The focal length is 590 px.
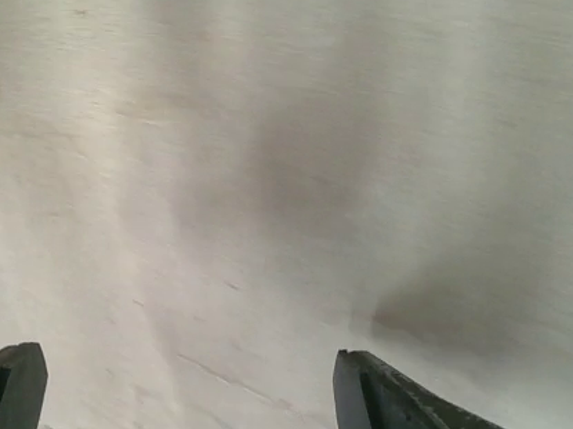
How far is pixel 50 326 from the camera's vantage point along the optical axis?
0.705 feet

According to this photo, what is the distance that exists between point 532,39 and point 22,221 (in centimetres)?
16.1

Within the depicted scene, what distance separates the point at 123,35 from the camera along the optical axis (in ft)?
0.499

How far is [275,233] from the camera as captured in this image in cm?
15.9

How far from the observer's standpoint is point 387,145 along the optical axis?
13.8 cm

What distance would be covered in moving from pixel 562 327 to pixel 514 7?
71 millimetres

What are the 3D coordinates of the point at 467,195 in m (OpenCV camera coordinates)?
(0.039, -0.004, 0.136)

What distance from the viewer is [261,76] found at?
14.3 centimetres

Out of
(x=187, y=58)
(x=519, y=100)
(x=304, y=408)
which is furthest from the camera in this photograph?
(x=304, y=408)

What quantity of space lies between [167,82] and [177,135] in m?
0.014

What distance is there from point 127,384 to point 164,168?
92 mm

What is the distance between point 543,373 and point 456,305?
0.026 m

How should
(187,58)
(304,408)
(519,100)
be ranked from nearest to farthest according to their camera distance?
(519,100) → (187,58) → (304,408)

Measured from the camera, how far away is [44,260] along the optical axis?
200 mm

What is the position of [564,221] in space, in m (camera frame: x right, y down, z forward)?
(0.057, 0.002, 0.131)

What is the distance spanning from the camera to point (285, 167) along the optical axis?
0.150m

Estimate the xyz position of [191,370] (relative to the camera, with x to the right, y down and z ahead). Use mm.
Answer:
(-32, 53, 195)

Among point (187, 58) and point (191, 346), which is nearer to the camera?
point (187, 58)

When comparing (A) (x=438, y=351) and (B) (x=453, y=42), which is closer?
(B) (x=453, y=42)

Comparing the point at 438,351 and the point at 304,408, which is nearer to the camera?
the point at 438,351

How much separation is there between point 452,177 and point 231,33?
0.060m

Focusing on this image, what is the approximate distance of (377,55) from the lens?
131 mm

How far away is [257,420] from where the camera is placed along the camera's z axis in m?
0.192
